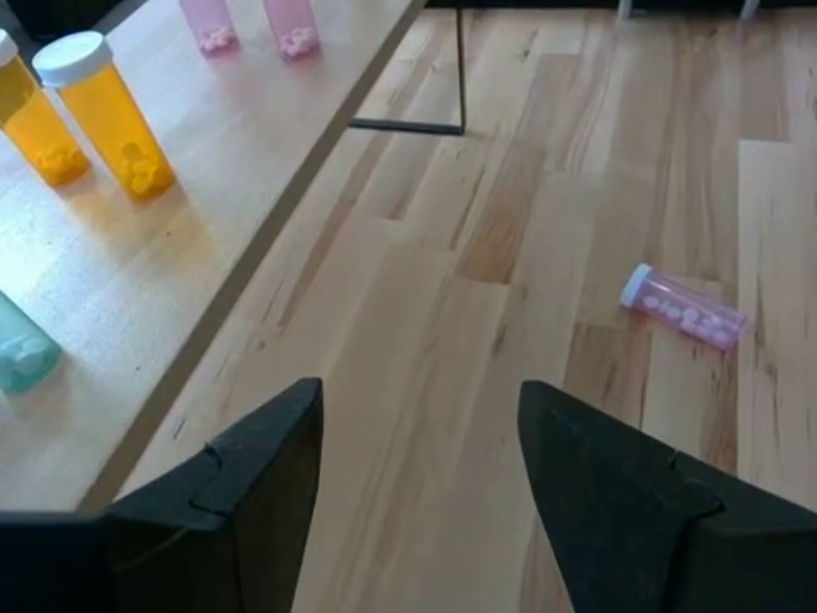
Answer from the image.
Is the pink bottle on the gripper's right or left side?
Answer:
Right.
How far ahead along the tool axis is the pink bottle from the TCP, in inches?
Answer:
Around 7.9in.
